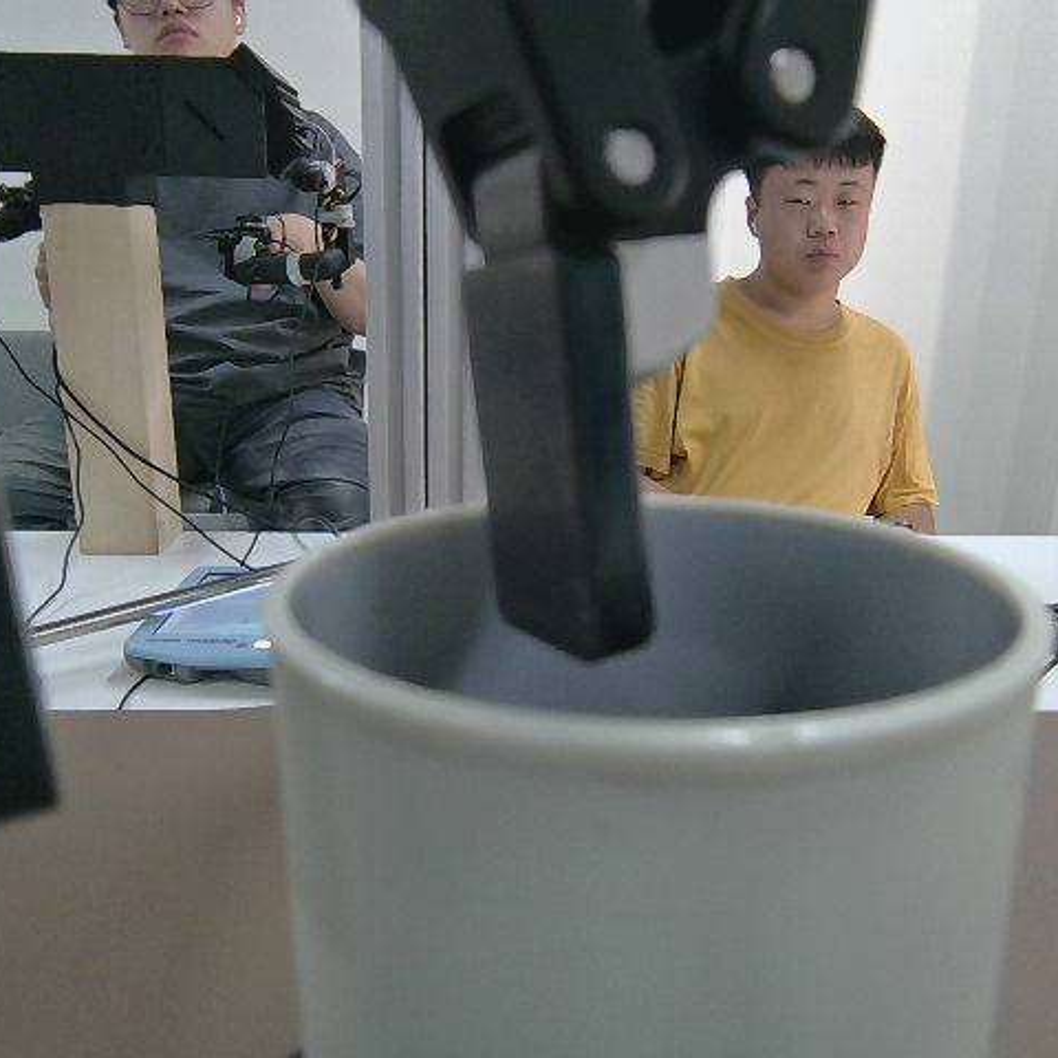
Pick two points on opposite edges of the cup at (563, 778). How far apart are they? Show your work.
True size ≈ 7.4 cm
Opposite edges: (283, 778), (1026, 778)
Size in the image = 1026 - 283 = 743 px
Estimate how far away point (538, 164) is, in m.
0.10
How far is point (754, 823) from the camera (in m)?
0.08
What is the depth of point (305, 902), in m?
0.10
